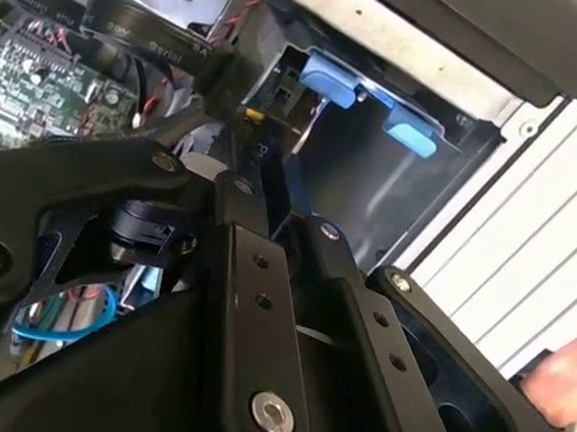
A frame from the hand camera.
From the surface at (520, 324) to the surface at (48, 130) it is 38 centimetres.
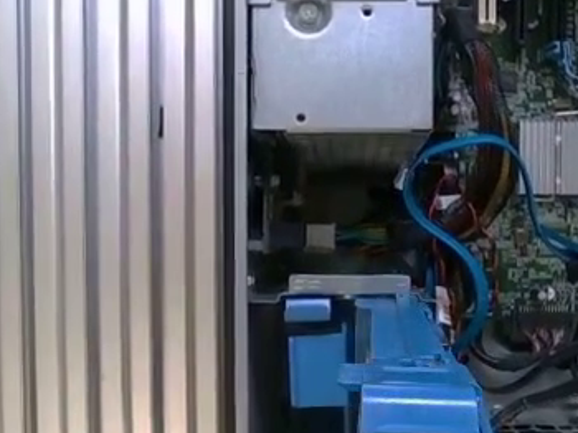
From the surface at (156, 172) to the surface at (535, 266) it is 23 centimetres.
